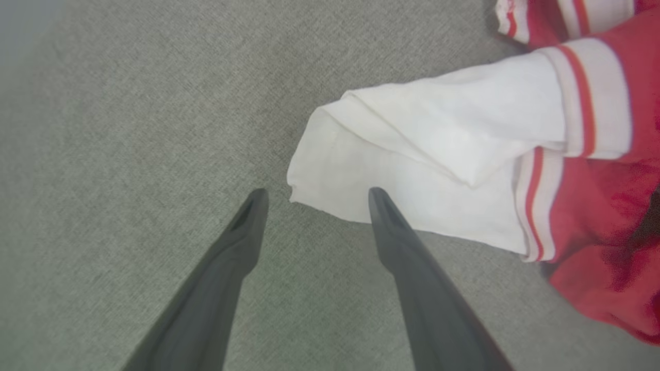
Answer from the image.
1. Work out how far pixel (137, 45) is from the camera's viewpoint.
13.1 cm
2. Is the white sleeve near (412, 154) or is pixel (220, 304) the farther one from the camera?
the white sleeve near (412, 154)
3. Which one's nearer, pixel (219, 302) or pixel (146, 144)?
pixel (219, 302)
4. How far from the white sleeve near (412, 154) is pixel (334, 19)?
7.9 cm
5. What's the range from the camera to pixel (334, 19)?
12.6 cm
6. depth of pixel (284, 94)
12.6 cm
7. What's the distance from my viewpoint to pixel (410, 167)?
12.1 cm
